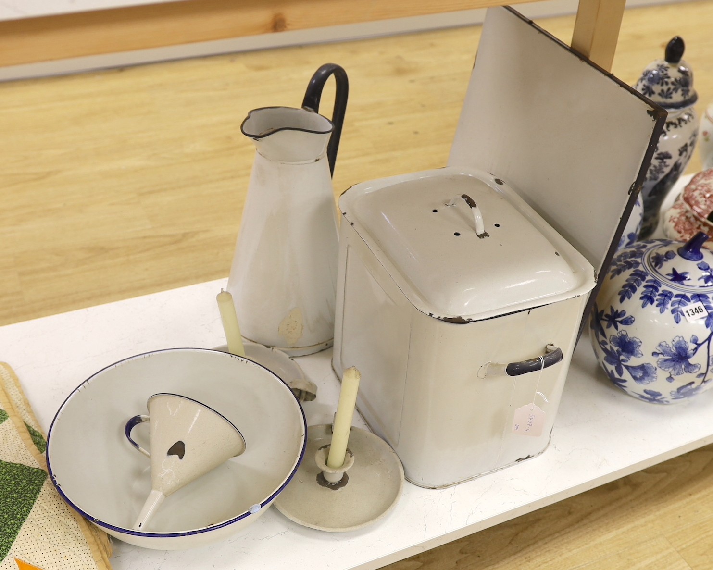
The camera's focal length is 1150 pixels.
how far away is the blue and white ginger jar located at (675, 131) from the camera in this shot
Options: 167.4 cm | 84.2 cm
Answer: 167.4 cm
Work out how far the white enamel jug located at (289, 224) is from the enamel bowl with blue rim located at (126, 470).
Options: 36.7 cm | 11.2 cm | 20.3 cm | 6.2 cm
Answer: 36.7 cm
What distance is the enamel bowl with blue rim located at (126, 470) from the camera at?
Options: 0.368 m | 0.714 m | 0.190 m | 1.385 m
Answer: 1.385 m
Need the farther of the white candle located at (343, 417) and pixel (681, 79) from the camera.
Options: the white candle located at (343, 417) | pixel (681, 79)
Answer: pixel (681, 79)
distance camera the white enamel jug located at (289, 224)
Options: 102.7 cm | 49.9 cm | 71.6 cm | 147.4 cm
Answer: 147.4 cm
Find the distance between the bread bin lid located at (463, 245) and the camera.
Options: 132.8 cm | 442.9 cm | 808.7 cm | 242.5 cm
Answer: 132.8 cm
